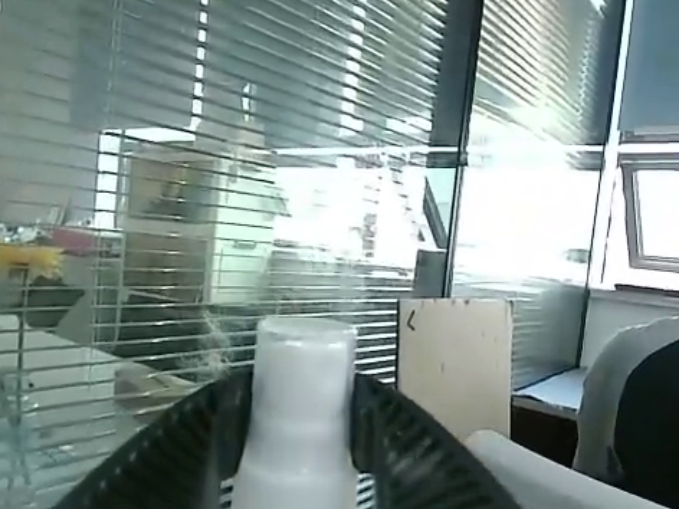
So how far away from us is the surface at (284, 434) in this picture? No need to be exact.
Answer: 0.13 meters
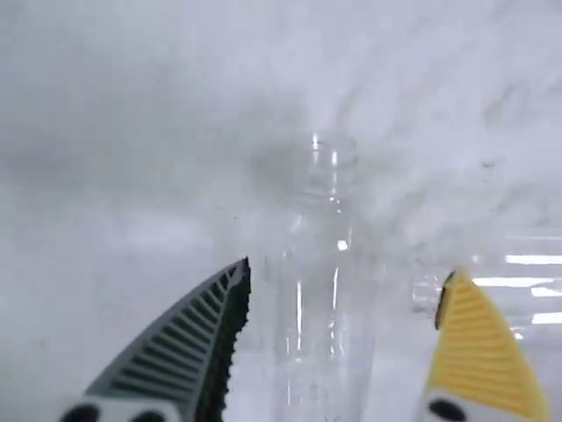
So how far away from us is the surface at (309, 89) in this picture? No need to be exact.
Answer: 0.13 meters
